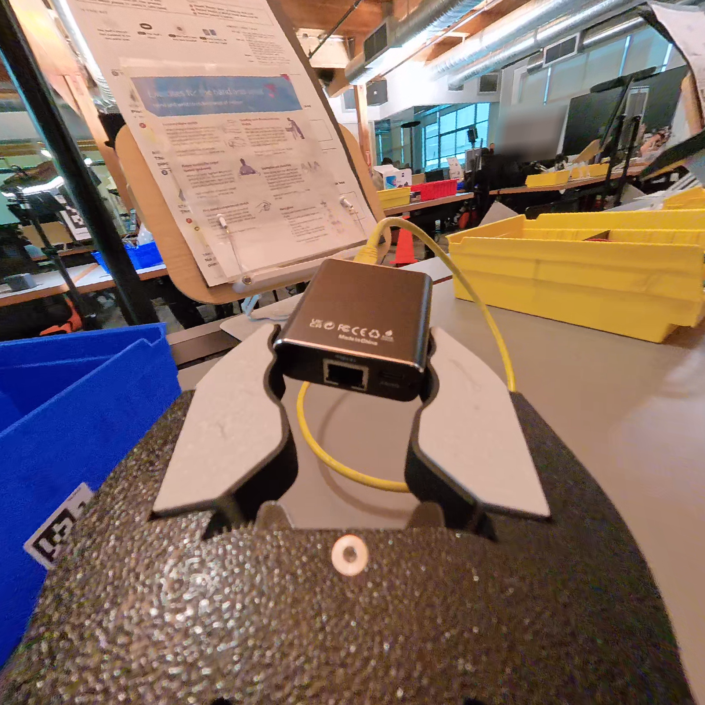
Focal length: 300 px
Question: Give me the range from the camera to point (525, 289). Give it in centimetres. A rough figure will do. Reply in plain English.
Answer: Measured from the camera, point (525, 289) is 40 cm away.

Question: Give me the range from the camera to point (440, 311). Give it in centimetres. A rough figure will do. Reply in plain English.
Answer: Measured from the camera, point (440, 311) is 47 cm away.

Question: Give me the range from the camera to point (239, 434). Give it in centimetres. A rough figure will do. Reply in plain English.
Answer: Measured from the camera, point (239, 434) is 7 cm away.

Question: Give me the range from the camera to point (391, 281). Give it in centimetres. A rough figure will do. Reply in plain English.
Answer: Measured from the camera, point (391, 281) is 12 cm away.

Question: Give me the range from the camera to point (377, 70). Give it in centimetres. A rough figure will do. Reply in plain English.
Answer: Measured from the camera, point (377, 70) is 493 cm away.

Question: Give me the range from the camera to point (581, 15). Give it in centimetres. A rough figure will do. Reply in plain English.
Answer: Measured from the camera, point (581, 15) is 451 cm away.

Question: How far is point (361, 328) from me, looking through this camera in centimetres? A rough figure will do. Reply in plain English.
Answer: From the lens, point (361, 328) is about 11 cm away.

